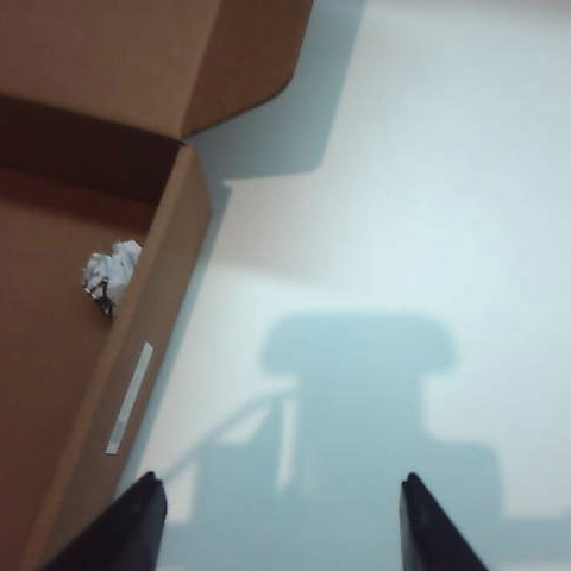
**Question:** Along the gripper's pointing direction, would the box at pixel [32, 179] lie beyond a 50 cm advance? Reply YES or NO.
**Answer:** NO.

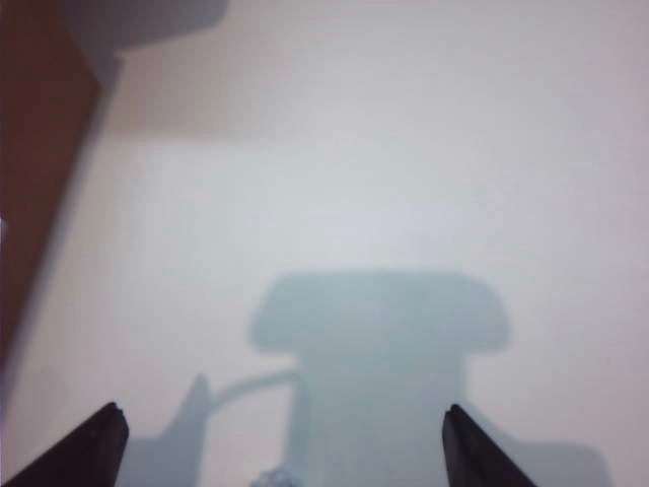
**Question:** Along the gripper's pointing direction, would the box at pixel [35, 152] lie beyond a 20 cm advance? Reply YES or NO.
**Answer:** NO.

